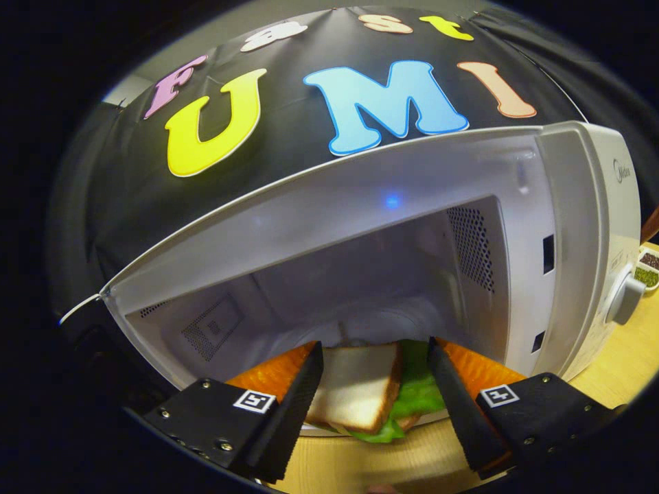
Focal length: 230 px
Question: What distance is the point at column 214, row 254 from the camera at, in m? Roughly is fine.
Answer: Maybe 0.08 meters.

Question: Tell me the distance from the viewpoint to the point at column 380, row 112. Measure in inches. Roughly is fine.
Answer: Roughly 15 inches from the viewpoint.

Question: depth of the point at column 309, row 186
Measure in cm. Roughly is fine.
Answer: It's about 7 centimeters away.

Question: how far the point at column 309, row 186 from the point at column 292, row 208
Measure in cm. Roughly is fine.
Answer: Close to 1 centimeter.

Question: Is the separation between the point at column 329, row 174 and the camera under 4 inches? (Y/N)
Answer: Y.

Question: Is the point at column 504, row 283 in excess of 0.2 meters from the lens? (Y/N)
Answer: N.

